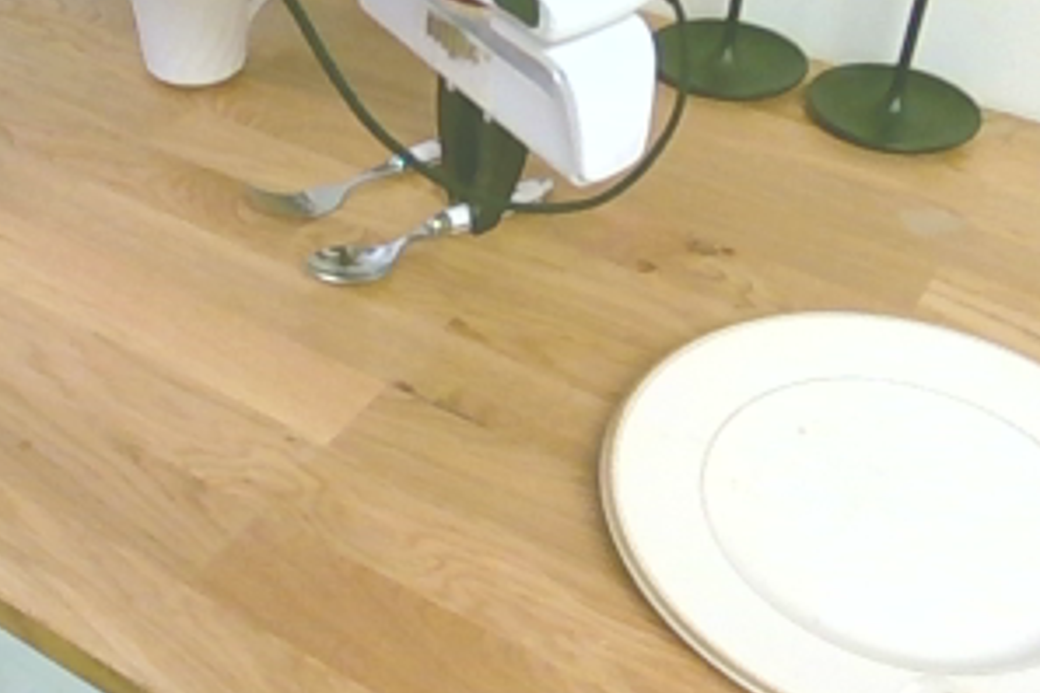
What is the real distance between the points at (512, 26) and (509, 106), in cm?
5.7
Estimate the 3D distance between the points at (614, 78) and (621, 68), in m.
0.006
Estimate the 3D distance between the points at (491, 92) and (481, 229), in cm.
10.5
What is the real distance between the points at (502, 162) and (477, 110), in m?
0.032
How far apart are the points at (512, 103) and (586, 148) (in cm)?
5.5
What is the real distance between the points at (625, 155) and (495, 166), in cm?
9.5
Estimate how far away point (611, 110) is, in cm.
60.7
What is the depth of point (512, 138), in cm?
69.8
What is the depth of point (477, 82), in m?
0.671
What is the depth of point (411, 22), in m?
0.704
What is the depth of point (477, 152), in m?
0.715
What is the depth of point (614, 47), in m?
0.597
